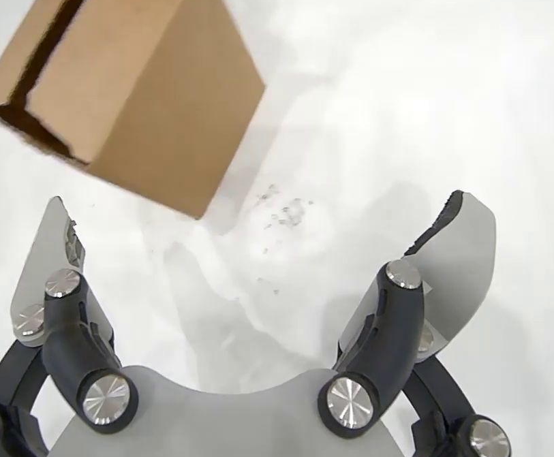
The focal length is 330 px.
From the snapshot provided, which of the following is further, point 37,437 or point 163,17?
point 163,17

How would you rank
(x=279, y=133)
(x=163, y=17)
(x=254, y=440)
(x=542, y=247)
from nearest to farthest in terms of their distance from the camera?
1. (x=254, y=440)
2. (x=163, y=17)
3. (x=542, y=247)
4. (x=279, y=133)

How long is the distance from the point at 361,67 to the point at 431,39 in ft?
0.115

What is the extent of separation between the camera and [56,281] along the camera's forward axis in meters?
0.084

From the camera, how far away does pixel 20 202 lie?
20.4 centimetres

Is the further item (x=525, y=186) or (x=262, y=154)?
(x=262, y=154)

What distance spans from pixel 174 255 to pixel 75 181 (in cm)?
9.0

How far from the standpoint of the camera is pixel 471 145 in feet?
0.458

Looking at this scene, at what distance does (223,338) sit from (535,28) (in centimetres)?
19.8

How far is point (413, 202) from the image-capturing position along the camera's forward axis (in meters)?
0.142

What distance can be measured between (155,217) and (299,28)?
0.132m

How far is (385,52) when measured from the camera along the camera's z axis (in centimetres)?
15.5

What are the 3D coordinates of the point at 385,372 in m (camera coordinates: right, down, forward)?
(0.020, 0.028, 0.069)

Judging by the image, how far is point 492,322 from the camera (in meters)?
0.130

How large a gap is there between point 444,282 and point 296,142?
101 millimetres

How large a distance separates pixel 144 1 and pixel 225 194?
3.65 inches

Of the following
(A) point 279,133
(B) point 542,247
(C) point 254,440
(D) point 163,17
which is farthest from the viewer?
(A) point 279,133

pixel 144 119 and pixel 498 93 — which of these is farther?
pixel 498 93

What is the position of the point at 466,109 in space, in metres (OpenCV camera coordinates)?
(0.081, -0.051, 0.142)

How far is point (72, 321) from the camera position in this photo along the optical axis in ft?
0.247

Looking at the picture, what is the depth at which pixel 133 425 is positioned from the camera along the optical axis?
0.193 feet

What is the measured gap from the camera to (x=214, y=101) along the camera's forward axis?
13.4cm

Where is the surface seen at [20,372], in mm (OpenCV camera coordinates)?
(-60, 34, 74)
